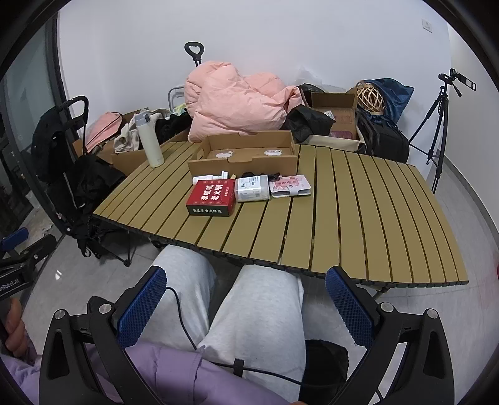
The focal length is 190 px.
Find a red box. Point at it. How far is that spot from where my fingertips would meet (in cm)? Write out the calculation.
Where the fingertips would meet: pixel (248, 264), depth ≈ 12.9 cm
Red box: pixel (212, 197), depth ≈ 45.1 cm
Ahead = object depth − fingertip depth = 45.1 − 12.9 = 32.2 cm
Right of the fingertips ≈ -8.3 cm
Down from the fingertips ≈ -6.9 cm
Total distance = √(ahead² + right² + down²) = √(32.2² + (-8.3)² + (-6.9)²) = 34.0 cm
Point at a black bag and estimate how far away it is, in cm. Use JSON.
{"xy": [385, 141], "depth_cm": 68.9}
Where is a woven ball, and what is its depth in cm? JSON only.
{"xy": [371, 100], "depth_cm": 75.9}
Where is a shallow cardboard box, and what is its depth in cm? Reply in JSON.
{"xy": [243, 154], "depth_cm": 66.4}
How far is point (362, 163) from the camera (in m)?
0.573
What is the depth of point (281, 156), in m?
0.497
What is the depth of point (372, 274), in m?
0.293
